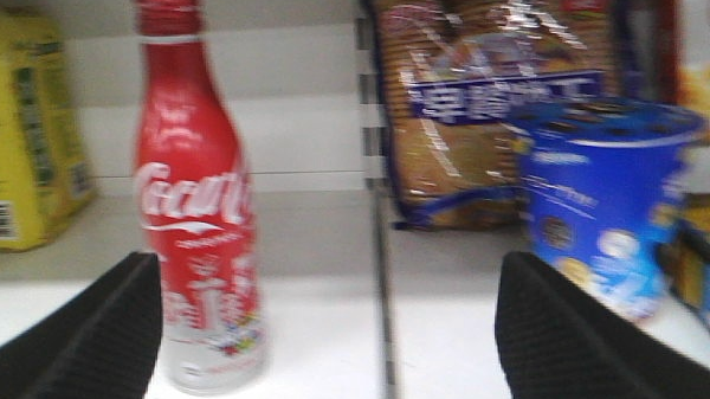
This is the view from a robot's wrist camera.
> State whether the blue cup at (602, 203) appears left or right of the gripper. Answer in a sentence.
The lateral correction needed for the blue cup at (602, 203) is to the right.
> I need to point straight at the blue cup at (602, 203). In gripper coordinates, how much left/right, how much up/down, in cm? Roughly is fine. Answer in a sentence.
To line the gripper up with the blue cup at (602, 203) in its own frame, it should move 13 centimetres right and 6 centimetres down.
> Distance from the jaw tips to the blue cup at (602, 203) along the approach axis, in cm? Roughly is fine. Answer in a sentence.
The blue cup at (602, 203) lies ahead of the gripper tips, along the gripper axis, by 16 centimetres.
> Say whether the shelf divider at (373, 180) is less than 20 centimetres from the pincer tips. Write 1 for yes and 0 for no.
0
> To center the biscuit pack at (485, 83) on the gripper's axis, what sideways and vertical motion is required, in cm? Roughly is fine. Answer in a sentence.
To center the biscuit pack at (485, 83) on the tool axis, the gripper moves 11 centimetres right and 4 centimetres down.
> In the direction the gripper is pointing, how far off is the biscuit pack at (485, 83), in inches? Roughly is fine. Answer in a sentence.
The forward distance from the fingertips along the gripper's axis to the biscuit pack at (485, 83) is 12 inches.
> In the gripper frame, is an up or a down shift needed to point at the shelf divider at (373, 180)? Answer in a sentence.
To aim directly at the shelf divider at (373, 180), the end effector must shift, in its own frame, down.
